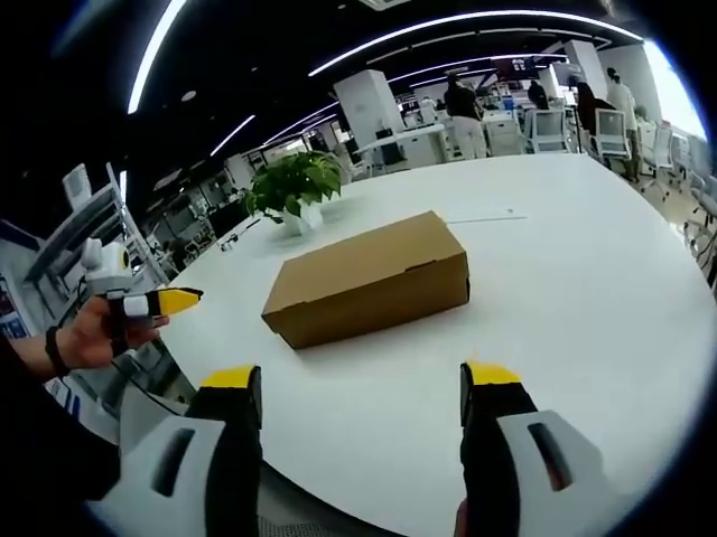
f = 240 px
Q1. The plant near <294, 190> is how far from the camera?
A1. 28.0 inches

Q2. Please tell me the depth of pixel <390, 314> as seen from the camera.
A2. 12.6 inches

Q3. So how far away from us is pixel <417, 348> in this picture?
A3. 11.3 inches

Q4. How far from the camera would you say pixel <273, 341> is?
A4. 15.8 inches

